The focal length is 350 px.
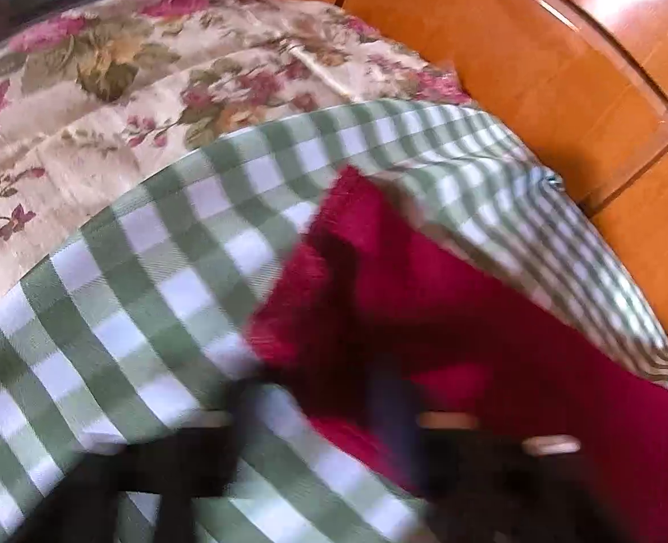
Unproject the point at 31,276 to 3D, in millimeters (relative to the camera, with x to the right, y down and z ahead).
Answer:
(-97, 2, 82)

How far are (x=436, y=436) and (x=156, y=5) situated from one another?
28.7 centimetres

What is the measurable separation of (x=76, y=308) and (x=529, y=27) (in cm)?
42.6

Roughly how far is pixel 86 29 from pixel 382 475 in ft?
0.927

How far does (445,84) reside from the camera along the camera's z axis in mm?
273

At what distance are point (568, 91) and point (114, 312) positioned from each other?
16.25 inches

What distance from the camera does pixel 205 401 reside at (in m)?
0.097

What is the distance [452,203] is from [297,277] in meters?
0.108

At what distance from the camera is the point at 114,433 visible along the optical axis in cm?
8.0

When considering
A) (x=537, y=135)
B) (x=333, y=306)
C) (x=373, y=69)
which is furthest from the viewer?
(x=537, y=135)

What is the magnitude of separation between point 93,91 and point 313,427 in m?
0.181

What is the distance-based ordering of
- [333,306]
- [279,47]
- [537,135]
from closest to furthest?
1. [333,306]
2. [279,47]
3. [537,135]

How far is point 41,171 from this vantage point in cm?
10.3

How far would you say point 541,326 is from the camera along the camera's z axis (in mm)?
160

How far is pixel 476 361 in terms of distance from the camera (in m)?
0.138

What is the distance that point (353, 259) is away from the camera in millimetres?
137

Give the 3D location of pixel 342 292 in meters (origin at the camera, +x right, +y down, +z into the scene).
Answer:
(0.003, 0.008, 0.127)

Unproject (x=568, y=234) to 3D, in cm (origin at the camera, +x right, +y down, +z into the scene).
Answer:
(19.7, -3.1, 24.7)

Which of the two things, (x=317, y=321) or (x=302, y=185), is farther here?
(x=302, y=185)

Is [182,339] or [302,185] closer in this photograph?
[182,339]

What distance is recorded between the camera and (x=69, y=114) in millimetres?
118

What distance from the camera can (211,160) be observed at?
0.428ft

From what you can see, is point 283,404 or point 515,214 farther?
point 515,214
